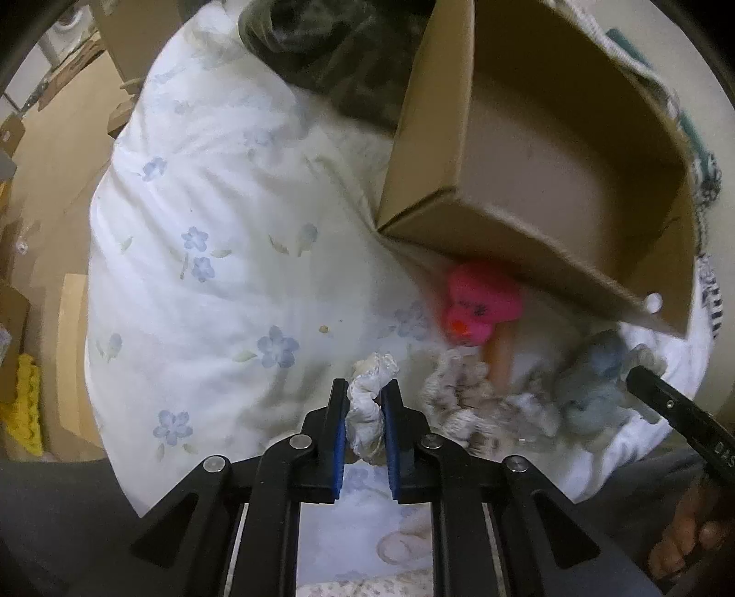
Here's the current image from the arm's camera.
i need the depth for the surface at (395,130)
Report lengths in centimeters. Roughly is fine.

Close to 16 cm.

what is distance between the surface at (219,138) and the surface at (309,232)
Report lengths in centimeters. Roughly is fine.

About 9 cm apart.

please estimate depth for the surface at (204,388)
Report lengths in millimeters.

Roughly 126 mm from the viewpoint.

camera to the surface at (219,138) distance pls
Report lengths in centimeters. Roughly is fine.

Somewhere near 14 cm.

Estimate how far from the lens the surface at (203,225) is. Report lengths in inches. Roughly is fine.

Roughly 5 in from the viewpoint.

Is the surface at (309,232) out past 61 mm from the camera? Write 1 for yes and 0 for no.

1

